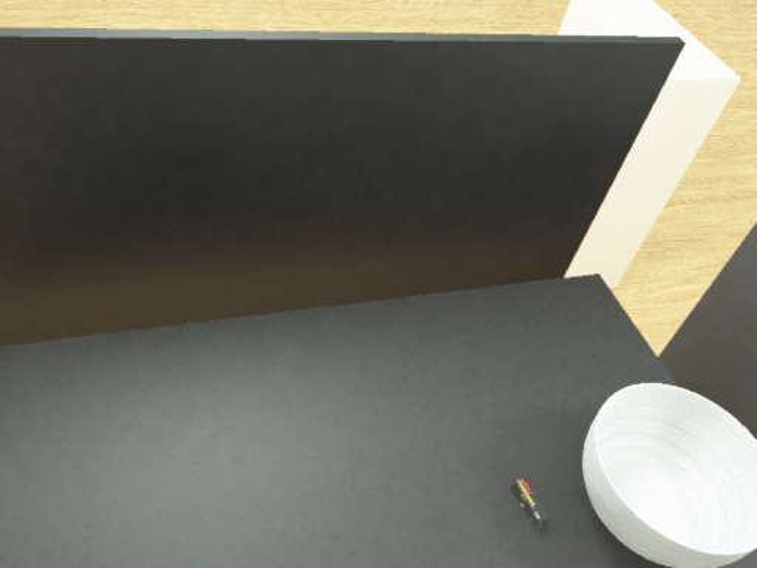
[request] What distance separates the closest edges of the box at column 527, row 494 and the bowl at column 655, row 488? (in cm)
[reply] 5.8 cm
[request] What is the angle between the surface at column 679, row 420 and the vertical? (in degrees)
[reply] 16 deg
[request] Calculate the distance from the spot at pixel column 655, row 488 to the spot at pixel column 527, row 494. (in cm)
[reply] 20.6 cm
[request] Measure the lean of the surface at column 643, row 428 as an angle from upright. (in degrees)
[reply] 32 deg
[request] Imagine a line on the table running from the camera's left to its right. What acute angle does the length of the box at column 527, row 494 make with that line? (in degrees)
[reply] 65 deg
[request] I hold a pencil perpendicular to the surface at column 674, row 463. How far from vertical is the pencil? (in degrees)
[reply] 44 deg
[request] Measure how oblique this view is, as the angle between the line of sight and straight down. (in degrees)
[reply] 45 deg
